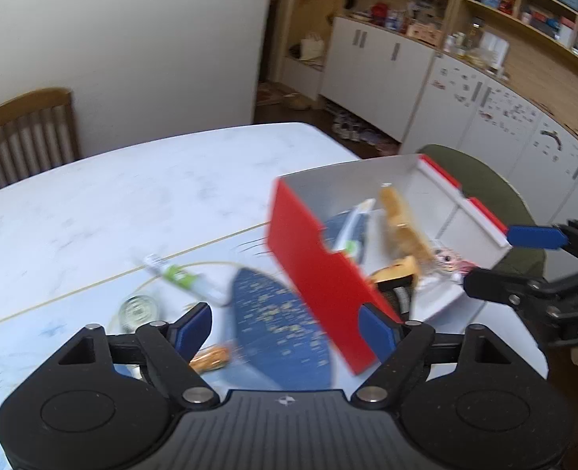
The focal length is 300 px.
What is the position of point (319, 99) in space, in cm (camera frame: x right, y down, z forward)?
(29.4, -128.6, 259.8)

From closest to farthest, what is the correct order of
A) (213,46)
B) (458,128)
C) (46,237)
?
(46,237), (213,46), (458,128)

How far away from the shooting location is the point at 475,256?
0.39 m

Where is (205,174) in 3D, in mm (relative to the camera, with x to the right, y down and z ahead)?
(-140, -102, 476)

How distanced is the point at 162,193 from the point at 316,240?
0.28 meters

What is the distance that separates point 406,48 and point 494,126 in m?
0.82

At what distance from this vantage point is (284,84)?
2.88m

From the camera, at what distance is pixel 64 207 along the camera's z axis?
369 millimetres

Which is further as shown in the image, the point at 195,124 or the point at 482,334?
the point at 195,124

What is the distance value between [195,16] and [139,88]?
0.37m

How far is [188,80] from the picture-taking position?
107.5 cm

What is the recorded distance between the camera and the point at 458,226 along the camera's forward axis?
0.41 m

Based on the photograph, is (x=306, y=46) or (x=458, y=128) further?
(x=306, y=46)

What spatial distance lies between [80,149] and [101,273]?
964mm

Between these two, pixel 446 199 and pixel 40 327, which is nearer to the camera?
pixel 40 327

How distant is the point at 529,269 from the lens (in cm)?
50.7

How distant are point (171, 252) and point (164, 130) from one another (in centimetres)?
101.9

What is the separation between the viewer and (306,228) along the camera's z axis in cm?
29.2

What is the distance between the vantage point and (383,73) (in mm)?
1921

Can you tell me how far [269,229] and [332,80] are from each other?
2428 mm

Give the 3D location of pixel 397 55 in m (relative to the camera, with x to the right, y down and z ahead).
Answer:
(0.784, -1.297, 1.761)

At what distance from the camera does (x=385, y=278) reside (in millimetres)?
330

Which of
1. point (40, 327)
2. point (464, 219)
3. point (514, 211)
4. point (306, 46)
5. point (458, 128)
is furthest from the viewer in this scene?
point (306, 46)
